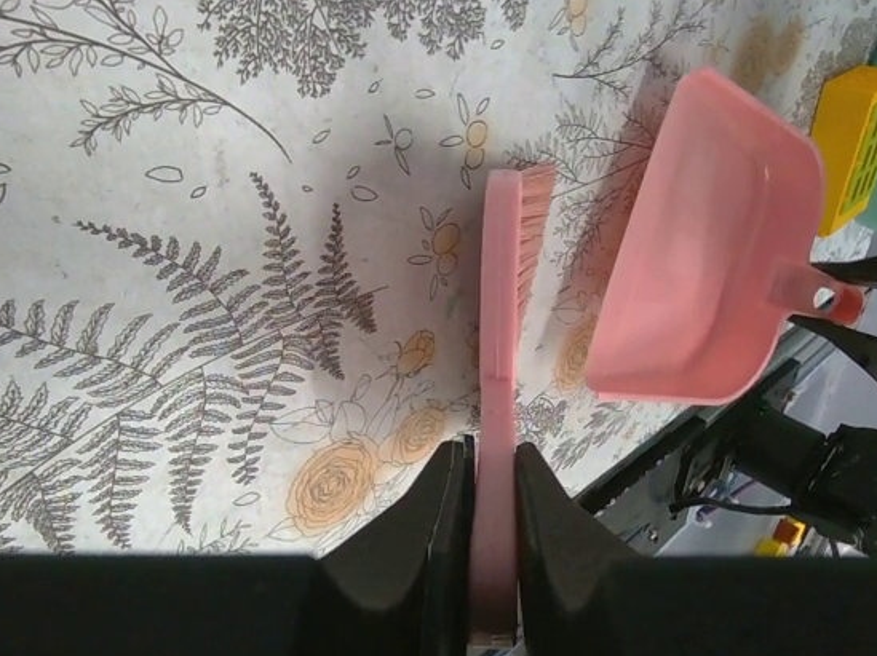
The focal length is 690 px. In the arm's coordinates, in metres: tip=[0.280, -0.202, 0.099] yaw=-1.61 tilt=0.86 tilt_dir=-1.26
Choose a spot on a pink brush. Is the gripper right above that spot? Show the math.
Pink brush: at (496, 514)
Going straight down, the gripper lands at: (267, 307)
Offset right in the image ≈ -0.023 m (as if seen from straight overhead; perspective puts the point's pixel right of the landing spot)
Offset up in the image ≈ 0.013 m (as if seen from straight overhead; perspective puts the point's pixel below the landing spot)
Image right, in the arm's axes = (cos(yaw), sin(yaw)) = (cos(-1.61), sin(-1.61)) = (-0.039, -0.999)
Image up, in the arm's axes = (-sin(yaw), cos(yaw)) = (0.999, -0.039)
Move = offset right × image right + offset up × image up = -0.023 × (-0.039, -0.999) + 0.013 × (0.999, -0.039) = (0.014, 0.022) m
Target = tip + move = (0.280, -0.202) + (0.014, 0.022) = (0.294, -0.180) m
Length of the move = √(0.014² + 0.022²) = 0.026 m
Lined up (within 0.02 m)? 0.026 ≥ 0.02, so no
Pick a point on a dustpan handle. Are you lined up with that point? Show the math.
Dustpan handle: at (801, 280)
Going straight down, the gripper lands at: (267, 307)
Offset right in the image ≈ 0.259 m
Offset up in the image ≈ -0.067 m (as if seen from straight overhead; perspective puts the point's pixel above the landing spot)
Image right, in the arm's axes = (cos(yaw), sin(yaw)) = (cos(-1.61), sin(-1.61)) = (-0.039, -0.999)
Image up, in the arm's axes = (-sin(yaw), cos(yaw)) = (0.999, -0.039)
Move = offset right × image right + offset up × image up = 0.259 × (-0.039, -0.999) + (-0.067) × (0.999, -0.039) = (-0.077, -0.256) m
Target = tip + move = (0.280, -0.202) + (-0.077, -0.256) = (0.203, -0.458) m
Length of the move = √((-0.077)² + (-0.256)²) = 0.267 m
Lined up (within 0.02 m)? 0.267 ≥ 0.02, so no
